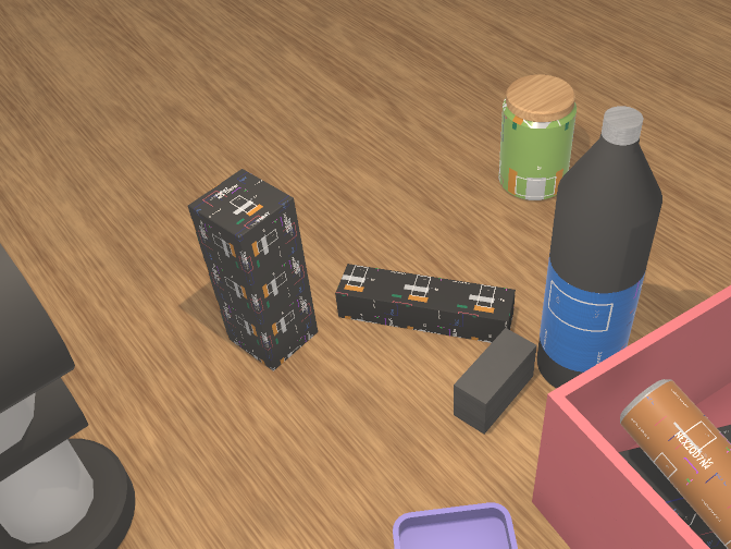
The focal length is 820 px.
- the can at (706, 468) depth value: 57.7 centimetres
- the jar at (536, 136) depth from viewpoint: 95.5 centimetres
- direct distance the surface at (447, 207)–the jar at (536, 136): 14.9 centimetres
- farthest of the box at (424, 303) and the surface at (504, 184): the surface at (504, 184)
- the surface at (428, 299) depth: 87.6 centimetres
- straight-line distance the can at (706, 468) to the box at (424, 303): 36.3 centimetres
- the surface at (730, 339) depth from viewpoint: 74.0 centimetres
